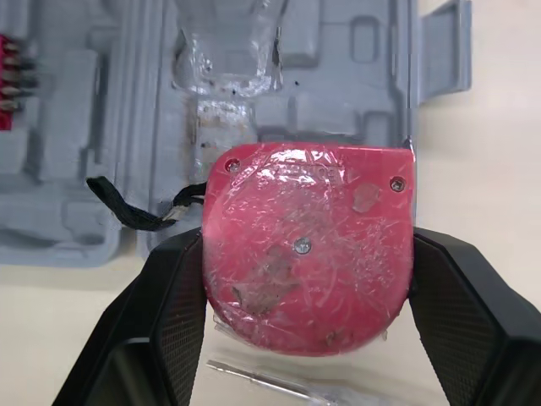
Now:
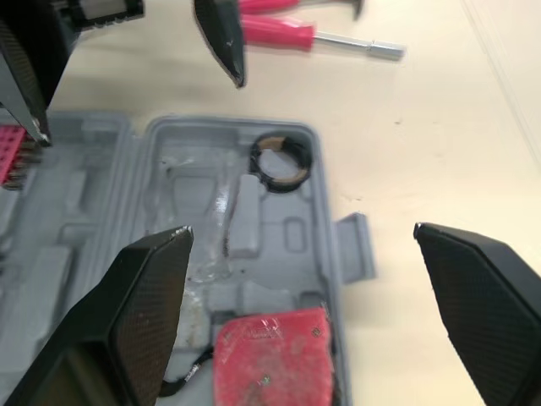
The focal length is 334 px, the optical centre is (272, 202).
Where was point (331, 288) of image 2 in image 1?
[406, 104]
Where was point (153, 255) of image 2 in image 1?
on the gripper
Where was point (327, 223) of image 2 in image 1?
[410, 21]
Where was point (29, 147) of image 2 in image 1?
out of view
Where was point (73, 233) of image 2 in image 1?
[102, 39]
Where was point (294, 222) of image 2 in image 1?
[365, 24]
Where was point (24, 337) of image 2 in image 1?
[66, 144]
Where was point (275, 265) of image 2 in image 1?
[337, 76]
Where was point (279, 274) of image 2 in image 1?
[341, 87]
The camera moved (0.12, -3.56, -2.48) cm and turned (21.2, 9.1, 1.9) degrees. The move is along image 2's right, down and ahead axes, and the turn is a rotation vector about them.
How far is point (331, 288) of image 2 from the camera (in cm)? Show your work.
In image 1: (406, 104)
Lens distortion: small
Corrected for the turn = (406, 104) rotated by (-21.2, -9.1, -1.9) degrees = (342, 229)
Parallax in y = 229 − 288 = -59 px
Pixels from centre = 229 − 202 = 27 px
Depth = (focal length × move down − pixels from centre × move ahead) ÷ parallax = (334 × (-3.56) − 27 × (-2.48)) ÷ (-59) = (-1189.04 − (-66.96)) ÷ (-59) = -1122.08 ÷ (-59) = 19.0 cm
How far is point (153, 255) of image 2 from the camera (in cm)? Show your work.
In image 1: it moves with the camera, so can't triangulate
Depth by eye ≈ 7.3 cm
